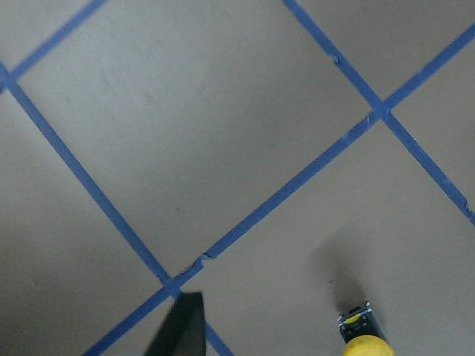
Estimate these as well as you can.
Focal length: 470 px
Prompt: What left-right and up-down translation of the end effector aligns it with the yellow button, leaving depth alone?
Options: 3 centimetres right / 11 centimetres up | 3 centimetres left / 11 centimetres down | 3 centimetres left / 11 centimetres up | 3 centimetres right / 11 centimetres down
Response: 3 centimetres right / 11 centimetres down

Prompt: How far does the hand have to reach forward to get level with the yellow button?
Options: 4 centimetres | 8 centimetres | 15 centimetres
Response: 15 centimetres

